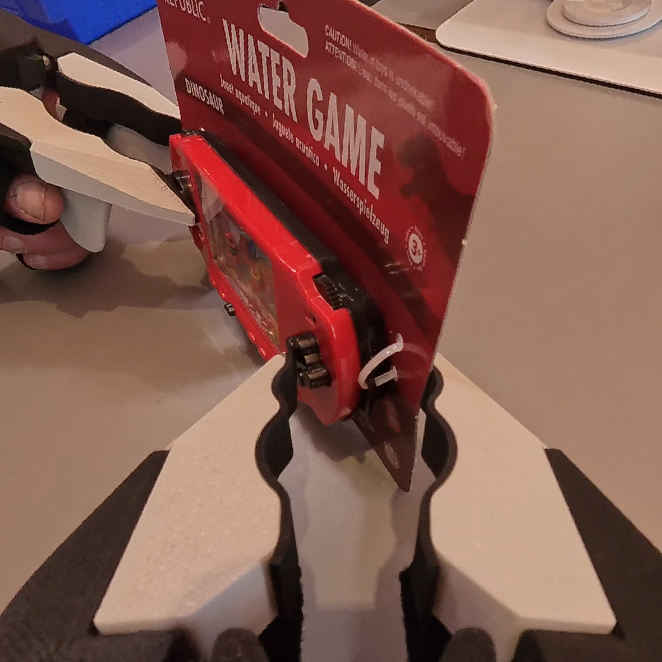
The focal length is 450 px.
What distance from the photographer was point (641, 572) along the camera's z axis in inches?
2.39

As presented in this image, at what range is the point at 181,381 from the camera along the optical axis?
24.0 cm

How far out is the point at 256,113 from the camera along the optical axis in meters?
0.17

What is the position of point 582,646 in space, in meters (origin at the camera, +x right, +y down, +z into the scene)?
(0.033, 0.042, 0.052)

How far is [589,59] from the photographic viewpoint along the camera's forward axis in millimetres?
352

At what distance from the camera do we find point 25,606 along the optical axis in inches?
2.37

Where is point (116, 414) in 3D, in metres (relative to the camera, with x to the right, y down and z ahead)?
(-0.109, 0.047, 0.235)

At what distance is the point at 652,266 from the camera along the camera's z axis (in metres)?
0.23

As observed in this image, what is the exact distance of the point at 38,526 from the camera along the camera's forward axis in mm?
203

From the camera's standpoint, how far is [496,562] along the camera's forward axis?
6.3cm

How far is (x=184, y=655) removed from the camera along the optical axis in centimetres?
5.6
